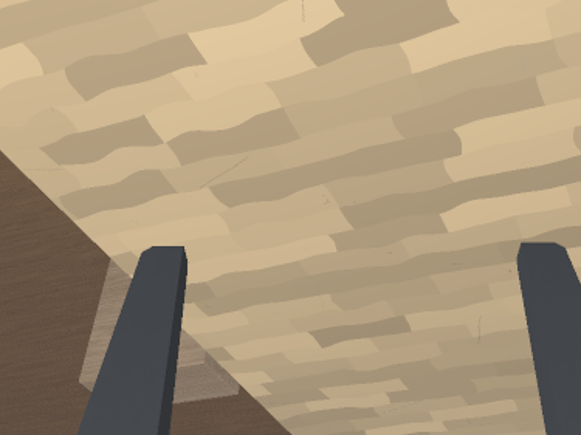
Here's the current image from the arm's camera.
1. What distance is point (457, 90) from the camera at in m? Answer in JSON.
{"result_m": 0.421}
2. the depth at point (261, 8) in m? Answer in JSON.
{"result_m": 0.388}
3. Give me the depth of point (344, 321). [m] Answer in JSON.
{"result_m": 0.611}
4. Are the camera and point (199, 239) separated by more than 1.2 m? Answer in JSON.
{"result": false}
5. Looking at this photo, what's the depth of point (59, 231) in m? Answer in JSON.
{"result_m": 2.137}
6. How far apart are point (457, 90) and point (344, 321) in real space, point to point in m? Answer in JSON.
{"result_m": 0.242}
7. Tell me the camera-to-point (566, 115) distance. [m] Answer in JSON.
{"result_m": 0.429}
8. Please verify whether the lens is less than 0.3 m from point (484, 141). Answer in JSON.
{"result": false}
